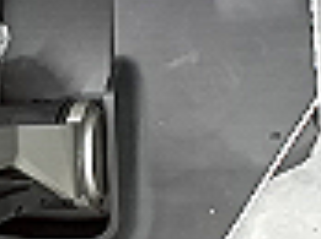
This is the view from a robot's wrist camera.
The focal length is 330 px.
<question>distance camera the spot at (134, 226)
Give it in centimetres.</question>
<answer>~37.1 cm</answer>
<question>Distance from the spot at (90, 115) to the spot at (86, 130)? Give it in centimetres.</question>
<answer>~1.8 cm</answer>
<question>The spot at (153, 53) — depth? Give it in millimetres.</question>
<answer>~397 mm</answer>
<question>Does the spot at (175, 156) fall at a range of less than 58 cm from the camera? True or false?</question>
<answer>True</answer>
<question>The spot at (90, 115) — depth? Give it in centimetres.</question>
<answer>~32.6 cm</answer>
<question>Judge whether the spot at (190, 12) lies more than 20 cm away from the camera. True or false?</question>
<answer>True</answer>
